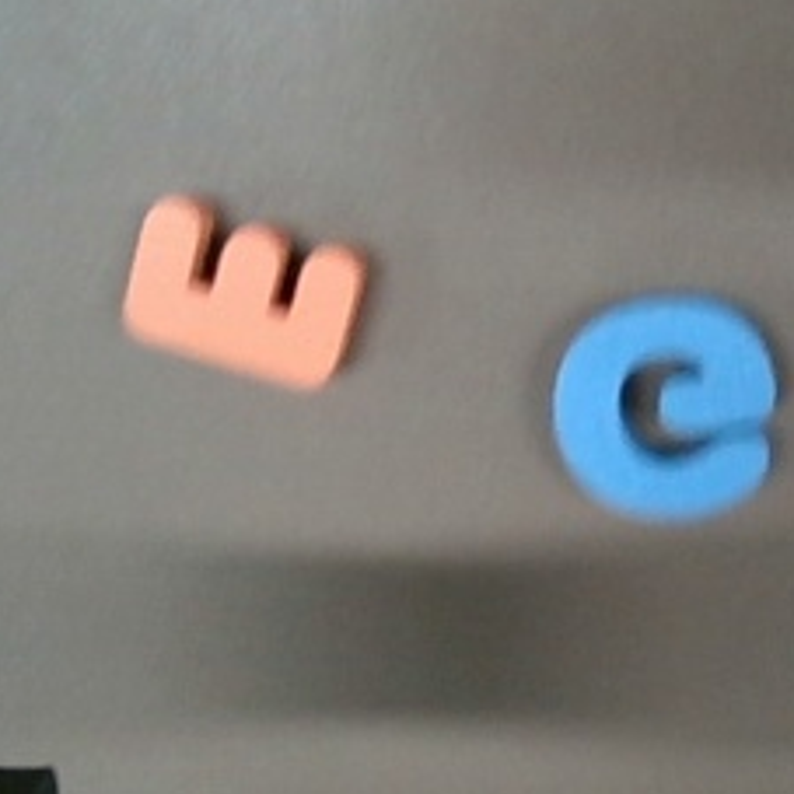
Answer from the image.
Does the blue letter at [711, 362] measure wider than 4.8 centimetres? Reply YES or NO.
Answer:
NO
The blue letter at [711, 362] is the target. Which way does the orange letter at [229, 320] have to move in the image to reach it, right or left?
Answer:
right
